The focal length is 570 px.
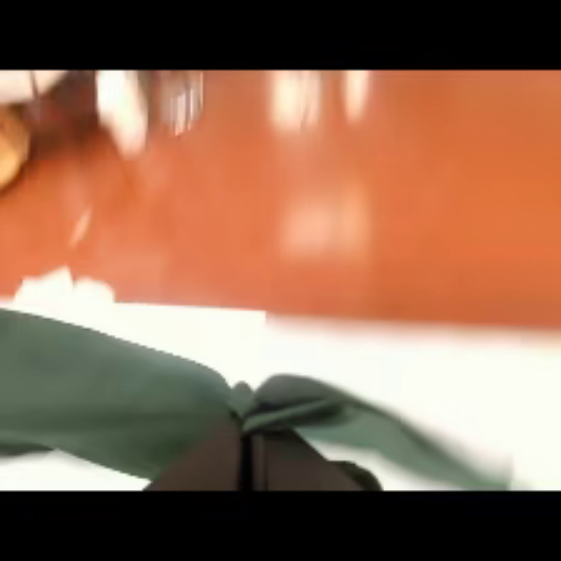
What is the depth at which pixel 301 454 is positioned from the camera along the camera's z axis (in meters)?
0.15

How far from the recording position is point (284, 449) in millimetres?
155

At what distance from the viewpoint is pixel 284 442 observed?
0.16 meters

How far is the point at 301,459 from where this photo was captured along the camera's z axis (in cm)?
14.7
